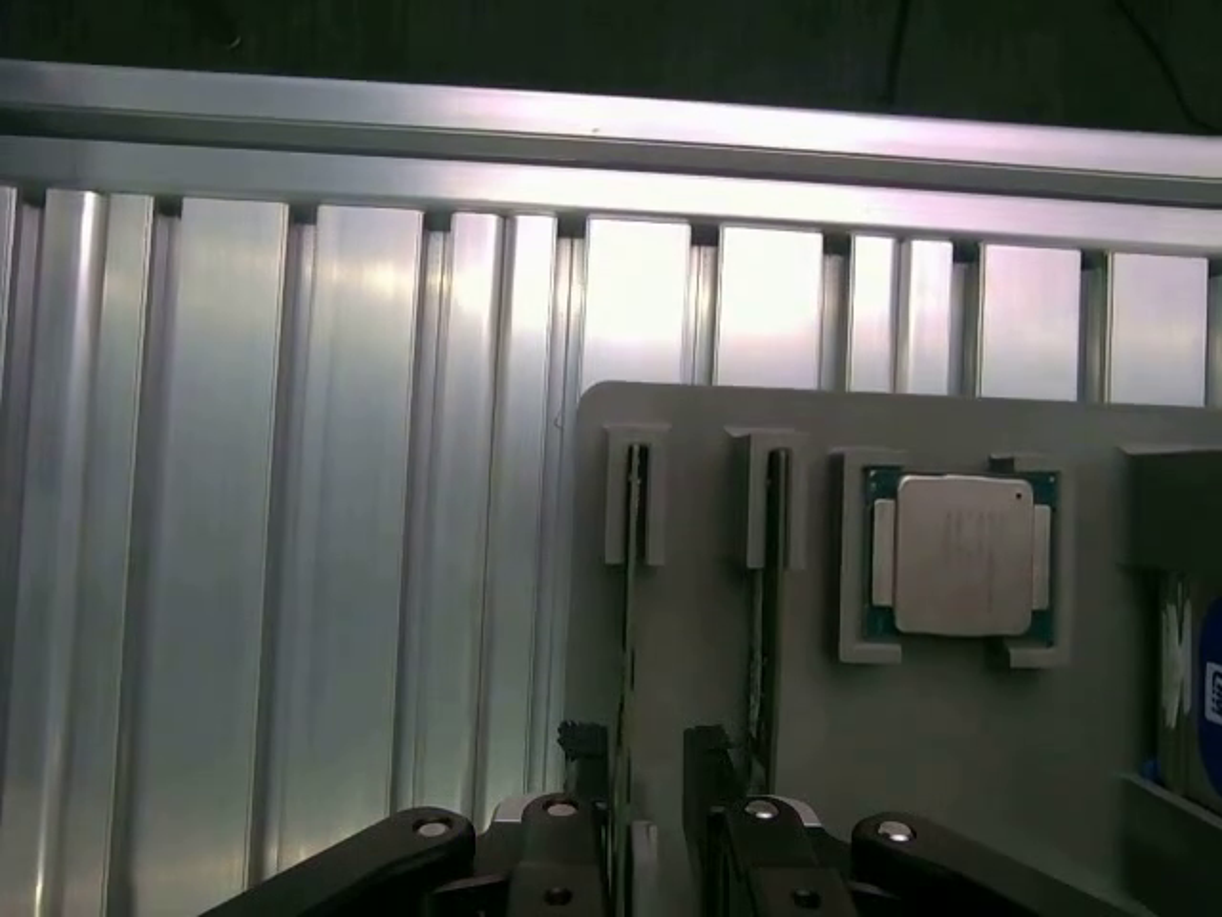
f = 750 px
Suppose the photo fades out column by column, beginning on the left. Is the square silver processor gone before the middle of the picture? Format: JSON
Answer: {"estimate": "no"}
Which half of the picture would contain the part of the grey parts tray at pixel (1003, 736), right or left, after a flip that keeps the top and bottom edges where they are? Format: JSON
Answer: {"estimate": "left"}
